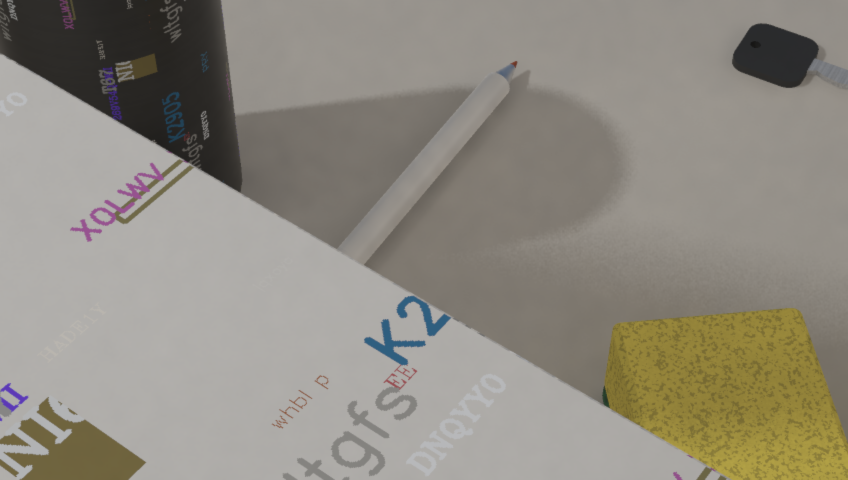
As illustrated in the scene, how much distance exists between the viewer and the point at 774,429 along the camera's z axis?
16.73 inches

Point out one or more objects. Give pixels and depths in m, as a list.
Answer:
- pen [427,166]: 0.529 m

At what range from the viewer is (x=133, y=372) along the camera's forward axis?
0.221 meters

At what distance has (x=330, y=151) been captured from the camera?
54.7 centimetres

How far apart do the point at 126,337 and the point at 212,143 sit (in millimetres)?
268

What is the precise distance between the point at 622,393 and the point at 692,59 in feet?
0.601

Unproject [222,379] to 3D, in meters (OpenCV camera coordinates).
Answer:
(-0.029, 0.020, 0.220)

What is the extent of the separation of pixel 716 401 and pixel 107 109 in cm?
19.6

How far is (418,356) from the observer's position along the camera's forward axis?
22.3 cm

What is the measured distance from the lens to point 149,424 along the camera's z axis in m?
0.215

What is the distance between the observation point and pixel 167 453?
0.212 meters

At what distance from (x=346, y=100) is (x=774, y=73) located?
0.159m

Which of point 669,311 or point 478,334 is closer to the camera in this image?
point 478,334

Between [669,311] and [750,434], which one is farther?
[669,311]

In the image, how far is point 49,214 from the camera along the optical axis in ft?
0.792

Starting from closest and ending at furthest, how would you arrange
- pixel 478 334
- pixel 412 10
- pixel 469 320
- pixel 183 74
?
pixel 478 334, pixel 183 74, pixel 469 320, pixel 412 10

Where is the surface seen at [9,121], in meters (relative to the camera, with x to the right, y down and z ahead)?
(-0.069, -0.020, 0.255)

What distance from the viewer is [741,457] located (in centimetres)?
41.9
